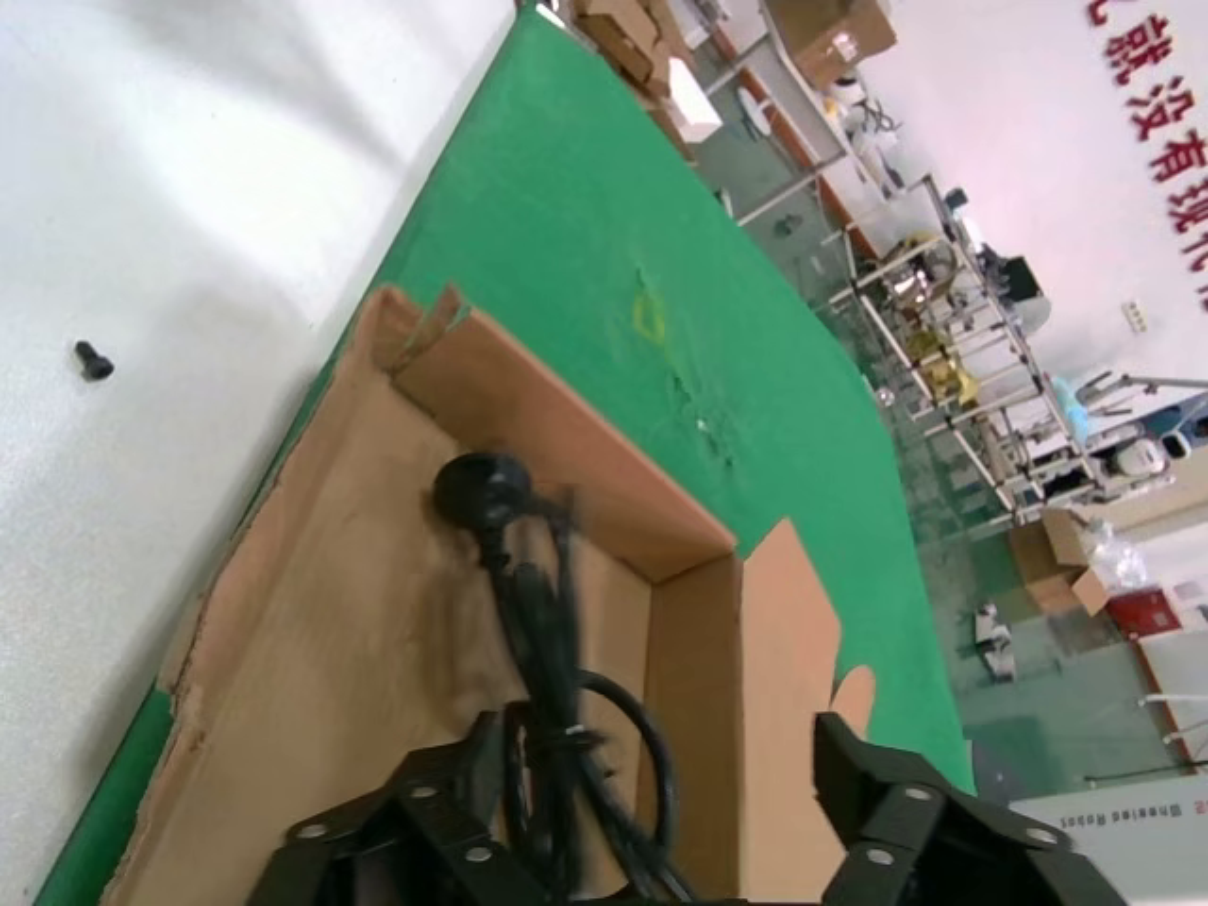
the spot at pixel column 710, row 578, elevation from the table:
1.4 inches
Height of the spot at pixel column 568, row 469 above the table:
1.0 inches
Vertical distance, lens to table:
8.7 inches
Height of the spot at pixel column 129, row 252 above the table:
0.0 inches
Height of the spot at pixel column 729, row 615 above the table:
1.8 inches
